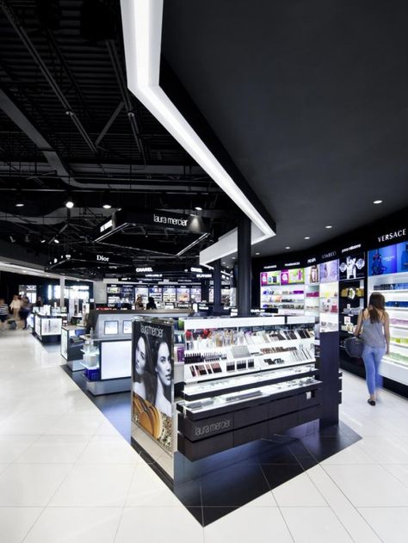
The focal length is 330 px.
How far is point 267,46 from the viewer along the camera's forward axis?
2.12 meters

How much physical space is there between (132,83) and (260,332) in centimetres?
284

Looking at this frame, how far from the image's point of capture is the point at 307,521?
240 centimetres

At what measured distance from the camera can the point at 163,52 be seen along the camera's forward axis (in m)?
2.22

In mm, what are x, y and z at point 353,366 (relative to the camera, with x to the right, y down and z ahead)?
(3365, 2134, 7398)

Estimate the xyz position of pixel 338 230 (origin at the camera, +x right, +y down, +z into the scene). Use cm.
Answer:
(325, -100, 793)

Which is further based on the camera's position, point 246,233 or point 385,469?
point 246,233

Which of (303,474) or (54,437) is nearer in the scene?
(303,474)

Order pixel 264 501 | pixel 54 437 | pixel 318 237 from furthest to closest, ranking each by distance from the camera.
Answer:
pixel 318 237 > pixel 54 437 > pixel 264 501

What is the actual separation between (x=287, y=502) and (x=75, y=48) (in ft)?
14.9

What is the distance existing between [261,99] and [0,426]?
482 centimetres

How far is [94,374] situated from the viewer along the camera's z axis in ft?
18.8

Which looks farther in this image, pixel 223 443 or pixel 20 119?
pixel 20 119

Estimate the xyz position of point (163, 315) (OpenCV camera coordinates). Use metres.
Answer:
(-0.92, 1.01, 7.53)

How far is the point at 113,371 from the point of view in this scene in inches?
229

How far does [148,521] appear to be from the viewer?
94.2 inches

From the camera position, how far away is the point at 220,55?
7.29 feet

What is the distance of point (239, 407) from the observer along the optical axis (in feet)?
10.5

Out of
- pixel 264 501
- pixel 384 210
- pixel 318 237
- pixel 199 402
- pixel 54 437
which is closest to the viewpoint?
pixel 264 501

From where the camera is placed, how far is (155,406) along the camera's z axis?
11.0 ft

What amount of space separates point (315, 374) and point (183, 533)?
244 centimetres

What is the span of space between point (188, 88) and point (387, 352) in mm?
4840

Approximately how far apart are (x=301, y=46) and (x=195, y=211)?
5.89m
